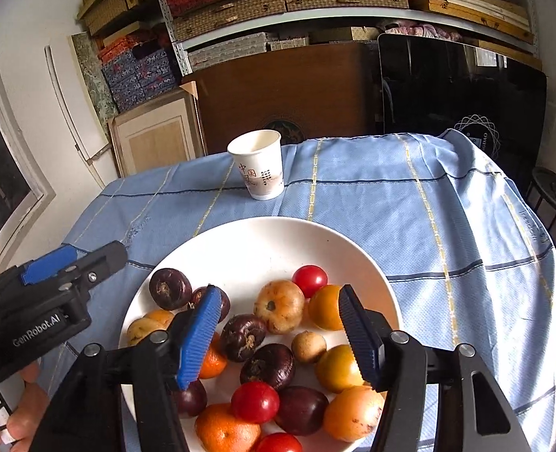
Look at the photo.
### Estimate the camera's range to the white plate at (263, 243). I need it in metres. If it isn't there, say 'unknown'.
Approximately 0.265 metres

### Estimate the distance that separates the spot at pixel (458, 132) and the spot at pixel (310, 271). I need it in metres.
Approximately 0.423 metres

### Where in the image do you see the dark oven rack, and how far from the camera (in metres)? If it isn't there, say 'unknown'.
unknown

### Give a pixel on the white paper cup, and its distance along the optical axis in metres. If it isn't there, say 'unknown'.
(258, 164), 0.306 metres

